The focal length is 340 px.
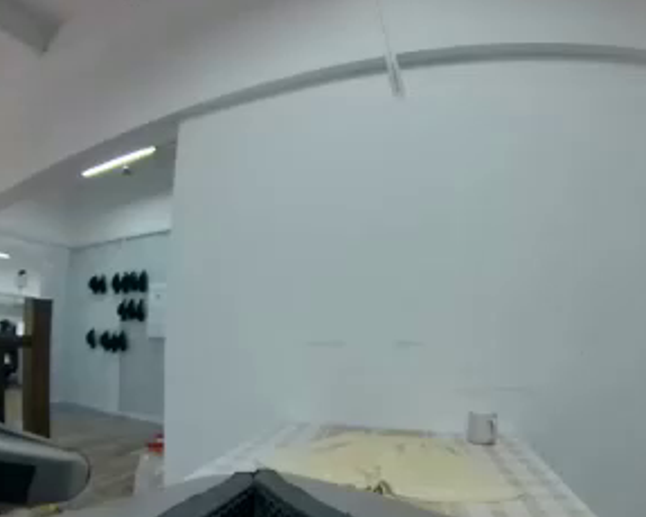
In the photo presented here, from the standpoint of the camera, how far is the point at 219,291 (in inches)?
51.87

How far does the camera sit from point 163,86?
161.6cm

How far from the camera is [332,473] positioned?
677mm

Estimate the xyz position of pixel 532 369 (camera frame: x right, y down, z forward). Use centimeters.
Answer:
(67.1, 32.6, 99.1)

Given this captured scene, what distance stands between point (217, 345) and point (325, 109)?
1.055 meters

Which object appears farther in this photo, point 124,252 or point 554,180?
point 124,252

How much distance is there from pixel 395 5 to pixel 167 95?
3.794 feet

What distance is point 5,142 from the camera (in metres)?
2.122

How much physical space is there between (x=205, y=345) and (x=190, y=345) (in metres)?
0.081

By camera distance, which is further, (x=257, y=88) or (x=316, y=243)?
(x=257, y=88)

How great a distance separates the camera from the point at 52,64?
2.149 meters

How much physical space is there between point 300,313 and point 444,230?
57.2cm

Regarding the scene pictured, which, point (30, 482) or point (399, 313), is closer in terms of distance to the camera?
point (30, 482)

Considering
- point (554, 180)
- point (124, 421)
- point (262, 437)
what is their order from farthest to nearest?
point (124, 421), point (554, 180), point (262, 437)

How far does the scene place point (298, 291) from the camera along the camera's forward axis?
4.051 ft

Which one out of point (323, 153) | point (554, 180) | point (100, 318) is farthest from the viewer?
point (100, 318)

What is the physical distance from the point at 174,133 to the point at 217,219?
67.8cm

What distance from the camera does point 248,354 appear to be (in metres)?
1.227

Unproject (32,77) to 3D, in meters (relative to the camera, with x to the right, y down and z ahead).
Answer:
(-2.465, -1.753, 2.235)

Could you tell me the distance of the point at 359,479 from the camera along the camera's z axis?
64.5cm

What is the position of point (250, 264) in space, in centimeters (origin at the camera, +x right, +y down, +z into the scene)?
(-27.8, 1.9, 130.8)

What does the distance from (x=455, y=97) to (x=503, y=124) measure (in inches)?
7.84

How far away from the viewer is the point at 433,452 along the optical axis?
2.679 ft
